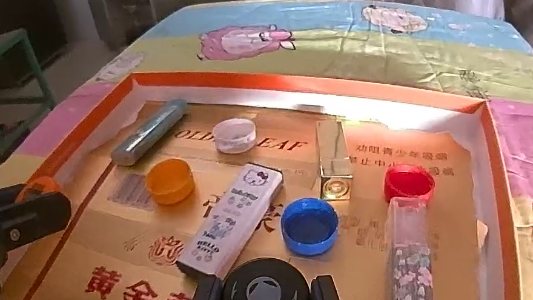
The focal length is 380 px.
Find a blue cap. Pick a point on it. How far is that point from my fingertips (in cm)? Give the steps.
Where the fingertips would meet: at (272, 292), depth ≈ 12.9 cm
Blue cap: at (307, 223), depth ≈ 19.8 cm
Forward = object depth - fingertip depth = 19.8 - 12.9 = 6.9 cm
Right of the fingertips ≈ 1.9 cm
Down from the fingertips ≈ -1.8 cm
Total distance = √(forward² + right² + down²) = √(6.9² + 1.9² + (-1.8)²) = 7.4 cm
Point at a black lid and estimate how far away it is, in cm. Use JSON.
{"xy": [264, 294], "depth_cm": 11.7}
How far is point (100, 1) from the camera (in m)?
1.830
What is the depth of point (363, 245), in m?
0.195
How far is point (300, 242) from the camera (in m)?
0.191
